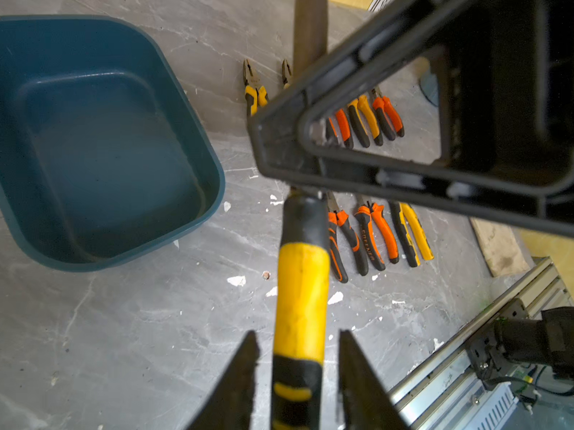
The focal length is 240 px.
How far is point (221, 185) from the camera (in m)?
0.253
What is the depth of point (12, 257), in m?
0.220
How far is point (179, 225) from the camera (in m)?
0.282
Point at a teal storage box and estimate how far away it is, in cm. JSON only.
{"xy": [182, 120], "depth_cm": 28.7}
